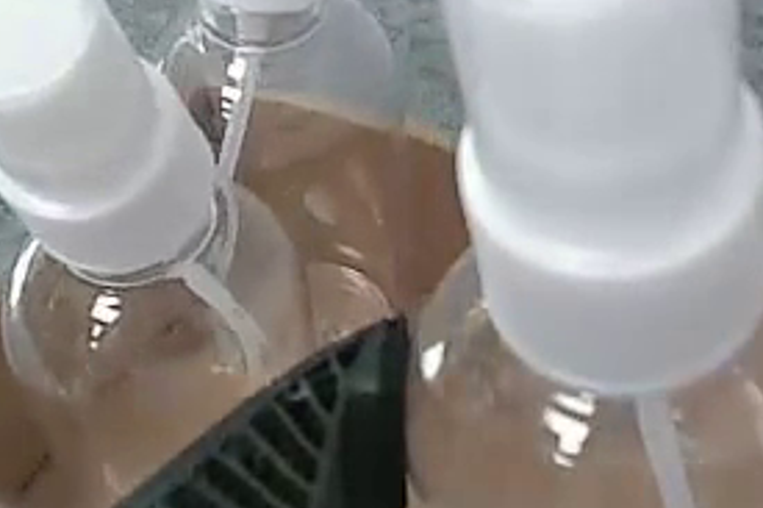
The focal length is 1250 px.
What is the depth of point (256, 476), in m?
0.105
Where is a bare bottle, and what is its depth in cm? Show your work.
Position in the image: (284, 68)
Edges: (171, 40), (363, 7)
Size in the image = sqrt((363 - 171)^2 + (40 - 7)^2) = 195 px
Actual size ≈ 3.1 cm
Depth = focal length * actual size / size in the image = 1250 * 3.1 / 195 = 19.9 cm
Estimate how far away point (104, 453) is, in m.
0.179
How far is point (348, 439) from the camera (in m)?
0.115
